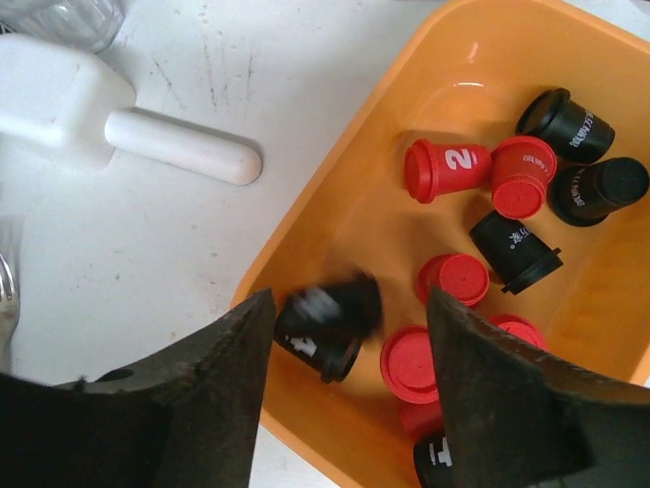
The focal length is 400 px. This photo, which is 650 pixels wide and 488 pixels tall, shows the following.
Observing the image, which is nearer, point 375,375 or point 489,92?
point 375,375

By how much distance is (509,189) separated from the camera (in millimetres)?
203

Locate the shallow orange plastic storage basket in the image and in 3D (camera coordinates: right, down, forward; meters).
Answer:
[340, 187], at (0.008, -0.031, 0.212)

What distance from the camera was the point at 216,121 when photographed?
264 millimetres

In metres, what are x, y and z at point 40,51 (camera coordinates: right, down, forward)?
(-0.170, -0.115, 0.233)

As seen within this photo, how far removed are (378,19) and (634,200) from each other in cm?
19.2

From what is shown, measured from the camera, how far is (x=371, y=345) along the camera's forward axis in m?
0.230

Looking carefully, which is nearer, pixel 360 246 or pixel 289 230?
pixel 289 230

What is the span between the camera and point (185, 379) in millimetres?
71

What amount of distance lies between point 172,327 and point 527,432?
0.694 feet

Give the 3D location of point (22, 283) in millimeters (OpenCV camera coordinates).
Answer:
(-195, 24, 253)

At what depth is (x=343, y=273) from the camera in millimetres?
238

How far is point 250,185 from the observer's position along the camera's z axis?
254 millimetres

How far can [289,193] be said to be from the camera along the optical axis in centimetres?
25.2

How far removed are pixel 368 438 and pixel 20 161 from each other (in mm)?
286

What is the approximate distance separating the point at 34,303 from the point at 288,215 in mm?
189

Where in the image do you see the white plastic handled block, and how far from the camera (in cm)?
[184, 151], 24.7 cm

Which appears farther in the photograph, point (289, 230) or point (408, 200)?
point (408, 200)

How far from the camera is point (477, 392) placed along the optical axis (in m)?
0.102
